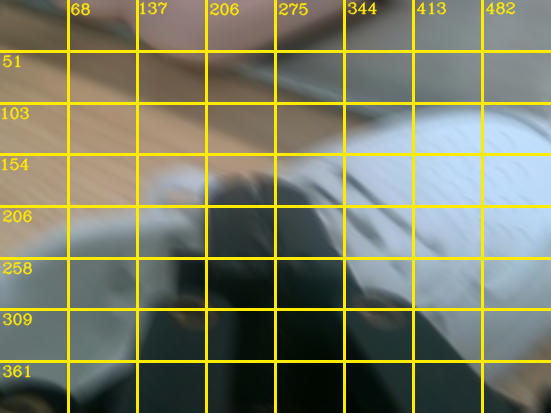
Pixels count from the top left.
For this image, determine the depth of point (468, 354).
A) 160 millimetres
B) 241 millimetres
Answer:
A
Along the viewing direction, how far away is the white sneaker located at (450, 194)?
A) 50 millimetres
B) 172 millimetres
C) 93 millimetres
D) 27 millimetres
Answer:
B
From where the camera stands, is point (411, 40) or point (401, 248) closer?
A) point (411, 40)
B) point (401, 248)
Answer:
B
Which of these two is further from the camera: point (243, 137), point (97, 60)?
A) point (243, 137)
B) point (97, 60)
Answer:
B
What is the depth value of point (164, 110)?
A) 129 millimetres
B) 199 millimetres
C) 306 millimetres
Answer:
C
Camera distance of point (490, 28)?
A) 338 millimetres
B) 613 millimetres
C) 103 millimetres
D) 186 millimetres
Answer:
A
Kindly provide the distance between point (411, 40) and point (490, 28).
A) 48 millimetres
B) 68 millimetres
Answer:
A
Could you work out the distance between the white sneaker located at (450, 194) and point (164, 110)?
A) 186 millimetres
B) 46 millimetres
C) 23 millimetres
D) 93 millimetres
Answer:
A
